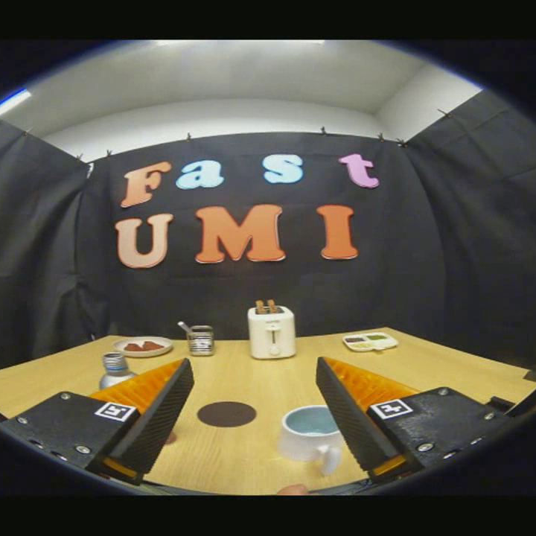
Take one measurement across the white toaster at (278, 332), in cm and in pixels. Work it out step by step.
Physical size ≈ 12.6 cm
Endpoints: (249, 334), (295, 331)
Size in pixels = √((295 − 249)² + (334 − 331)²) = 46 px
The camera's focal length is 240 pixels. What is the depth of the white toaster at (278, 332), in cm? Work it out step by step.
Distance = focal length × physical size / size in pixels = 240 × 12.6 / 46 = 65.7 cm
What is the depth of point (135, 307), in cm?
95.4
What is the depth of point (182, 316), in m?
0.929
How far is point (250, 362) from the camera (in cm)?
63.0
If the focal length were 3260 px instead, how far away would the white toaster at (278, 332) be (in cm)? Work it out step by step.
Distance = focal length × physical size / size in pixels = 3260 × 12.6 / 46 = 893.0 cm
